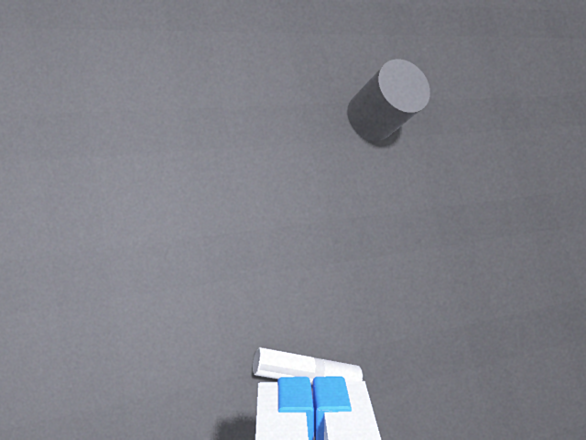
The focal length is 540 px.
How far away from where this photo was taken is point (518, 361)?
0.854 ft

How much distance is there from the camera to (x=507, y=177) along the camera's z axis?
28.9 cm

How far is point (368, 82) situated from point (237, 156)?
0.227ft

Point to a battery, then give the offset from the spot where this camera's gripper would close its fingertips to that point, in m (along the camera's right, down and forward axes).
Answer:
(300, 366), offset (-0.002, 0.004, 0.051)

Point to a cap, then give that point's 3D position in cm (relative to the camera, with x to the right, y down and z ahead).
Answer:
[388,100], at (4.2, -5.2, 23.5)

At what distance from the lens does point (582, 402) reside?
0.876 feet

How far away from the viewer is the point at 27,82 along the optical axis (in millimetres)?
215

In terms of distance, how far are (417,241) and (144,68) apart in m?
0.148

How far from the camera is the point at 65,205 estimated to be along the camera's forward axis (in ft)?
0.680

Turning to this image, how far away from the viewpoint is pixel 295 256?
23.5 cm

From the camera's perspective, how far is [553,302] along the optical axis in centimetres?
27.7

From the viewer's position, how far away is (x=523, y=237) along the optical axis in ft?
0.924

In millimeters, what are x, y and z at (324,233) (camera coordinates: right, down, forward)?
(14, 6, 243)

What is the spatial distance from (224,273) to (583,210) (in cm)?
20.8

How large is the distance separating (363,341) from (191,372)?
75mm

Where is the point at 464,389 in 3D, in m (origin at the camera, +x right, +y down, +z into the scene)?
(0.078, 0.077, 0.246)

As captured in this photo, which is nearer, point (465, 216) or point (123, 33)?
point (123, 33)
